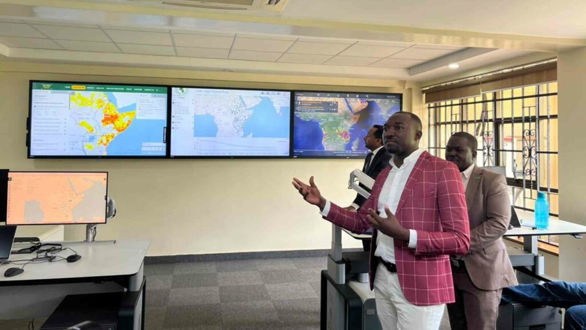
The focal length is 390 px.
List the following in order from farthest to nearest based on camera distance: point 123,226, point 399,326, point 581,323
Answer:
point 123,226 > point 581,323 > point 399,326

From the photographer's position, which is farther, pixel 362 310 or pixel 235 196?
pixel 235 196

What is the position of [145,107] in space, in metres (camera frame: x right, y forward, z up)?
(-1.69, 4.50, 0.65)

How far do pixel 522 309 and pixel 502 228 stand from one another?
77cm

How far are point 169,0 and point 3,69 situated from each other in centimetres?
300

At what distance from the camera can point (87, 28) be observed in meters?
3.37

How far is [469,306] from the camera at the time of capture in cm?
208

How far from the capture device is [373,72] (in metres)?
4.89

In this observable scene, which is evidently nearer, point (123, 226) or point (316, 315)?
point (316, 315)

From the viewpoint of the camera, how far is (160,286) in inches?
157

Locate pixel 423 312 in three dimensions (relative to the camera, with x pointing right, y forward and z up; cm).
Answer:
(51, 155, -58)

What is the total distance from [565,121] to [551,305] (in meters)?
1.71

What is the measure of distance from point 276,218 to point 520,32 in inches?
130

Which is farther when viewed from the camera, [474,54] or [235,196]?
[235,196]

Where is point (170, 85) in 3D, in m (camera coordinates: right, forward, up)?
(-1.42, 4.57, 0.92)

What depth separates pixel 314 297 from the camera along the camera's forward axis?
3.76 meters

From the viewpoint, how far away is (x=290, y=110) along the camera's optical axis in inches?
193

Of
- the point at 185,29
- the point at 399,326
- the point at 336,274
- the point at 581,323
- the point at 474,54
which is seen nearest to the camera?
the point at 399,326

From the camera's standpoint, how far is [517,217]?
120 inches

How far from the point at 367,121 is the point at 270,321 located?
9.45 ft

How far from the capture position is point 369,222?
149 centimetres

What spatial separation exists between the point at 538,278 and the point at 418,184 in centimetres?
192

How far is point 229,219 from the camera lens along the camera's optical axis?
4.95m
